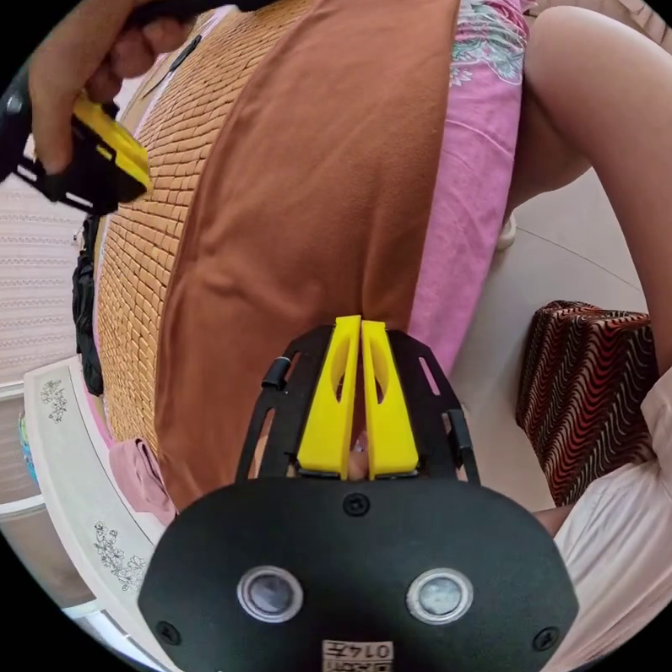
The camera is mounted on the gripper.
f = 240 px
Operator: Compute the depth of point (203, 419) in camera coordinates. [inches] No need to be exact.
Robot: 12 inches
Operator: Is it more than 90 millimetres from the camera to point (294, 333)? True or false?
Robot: true
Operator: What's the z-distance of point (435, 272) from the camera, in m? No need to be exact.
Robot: 0.17 metres
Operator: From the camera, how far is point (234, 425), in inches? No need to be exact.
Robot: 11 inches
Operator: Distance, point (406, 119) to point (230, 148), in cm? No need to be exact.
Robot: 22 centimetres
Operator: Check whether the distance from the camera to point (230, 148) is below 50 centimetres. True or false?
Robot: true
